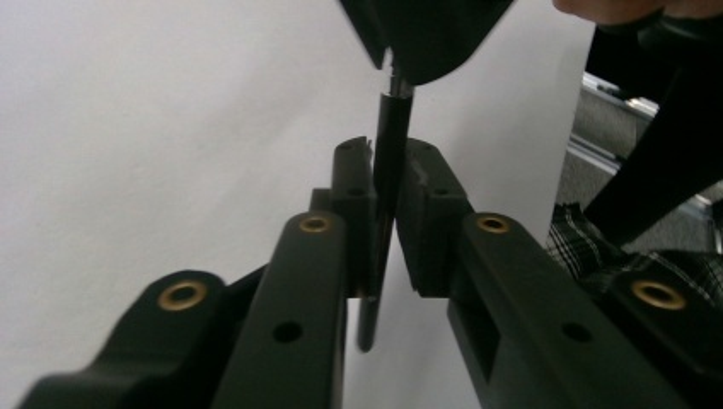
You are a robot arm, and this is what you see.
Depth to the spot at pixel (326, 155), please. Measure in inches. Answer in JSON.
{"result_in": 8.5}
What's the straight distance from the slim black makeup brush at (386, 222) over to the spot at pixel (33, 357) in inches? Answer in JSON.
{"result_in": 5.7}
camera to the spot at pixel (244, 171) distance pls
Measure in inches. Answer in JSON.
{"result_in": 7.9}
How far is the spot at pixel (161, 295) from me, looking through this camera in inches? Answer in JSON.
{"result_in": 2.5}
Which has the larger depth value, the spot at pixel (364, 290) or the spot at pixel (33, 357)? Answer in JSON.
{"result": "spot at pixel (33, 357)"}
